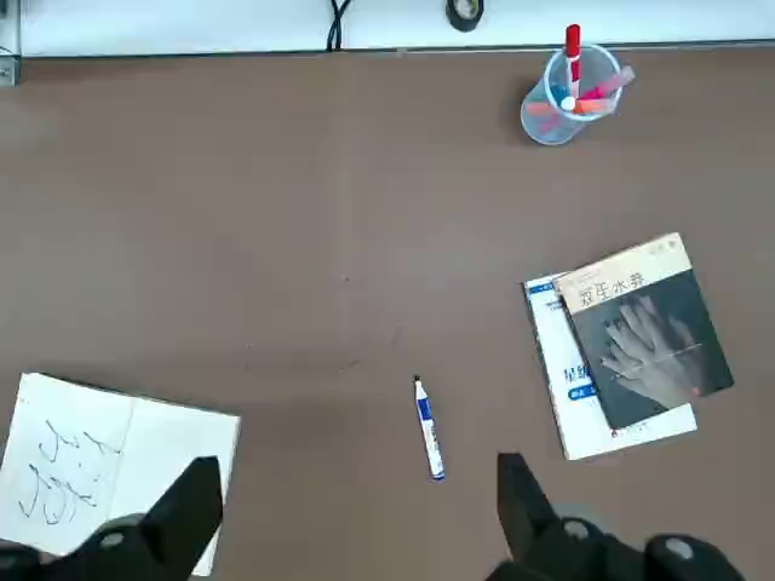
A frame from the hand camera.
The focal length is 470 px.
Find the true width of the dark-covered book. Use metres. 0.164 metres
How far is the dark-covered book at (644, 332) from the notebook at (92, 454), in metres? 0.717 metres
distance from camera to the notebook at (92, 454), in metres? 0.593 metres
